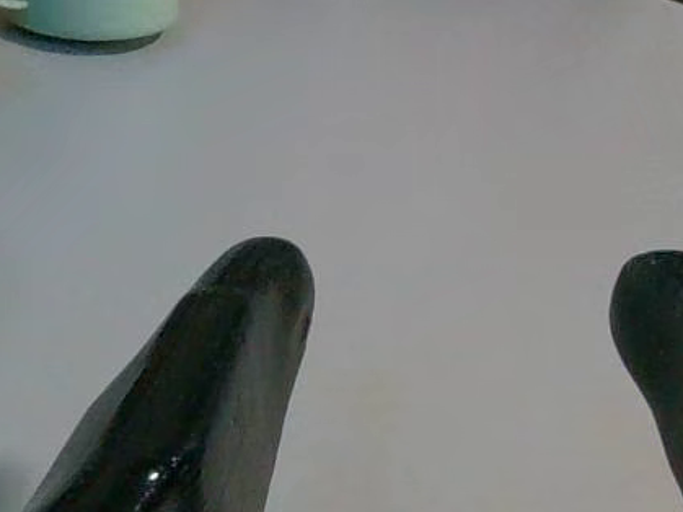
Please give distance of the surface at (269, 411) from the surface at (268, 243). 0.023 m
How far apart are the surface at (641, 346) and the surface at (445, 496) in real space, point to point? 0.074 m
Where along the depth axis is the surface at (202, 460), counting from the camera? 0.063 m
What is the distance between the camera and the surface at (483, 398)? 0.175 m
